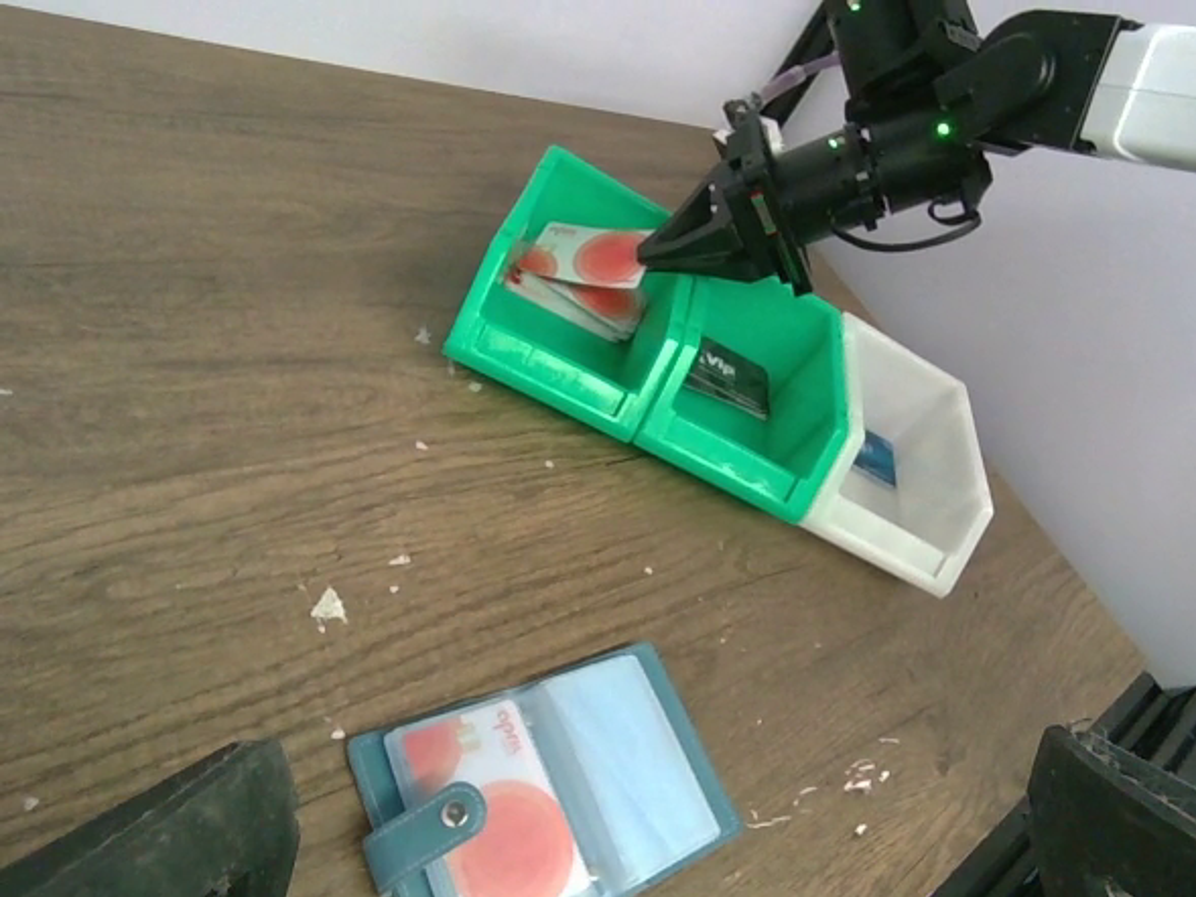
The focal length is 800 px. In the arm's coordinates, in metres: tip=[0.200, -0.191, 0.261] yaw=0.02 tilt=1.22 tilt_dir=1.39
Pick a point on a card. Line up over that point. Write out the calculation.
Card: pixel (500, 831)
Spot straight below the gripper: below the picture
Gap right in the picture ≈ 0.054 m
Gap up in the picture ≈ 0.076 m
Picture right, in the arm's axes = (cos(yaw), sin(yaw)) = (cos(0.02), sin(0.02)) = (1.000, 0.020)
Picture up, in the arm's axes = (-sin(yaw), cos(yaw)) = (-0.020, 1.000)
Move = gap right × picture right + gap up × picture up = 0.054 × (1.000, 0.020) + 0.076 × (-0.020, 1.000) = (0.052, 0.077) m
New position = tip + move = (0.200, -0.191) + (0.052, 0.077) = (0.252, -0.114) m
Length of the move = √(0.052² + 0.077²) = 0.093 m
Already lined up (within 0.02 m)? 0.093 ≥ 0.02, so no
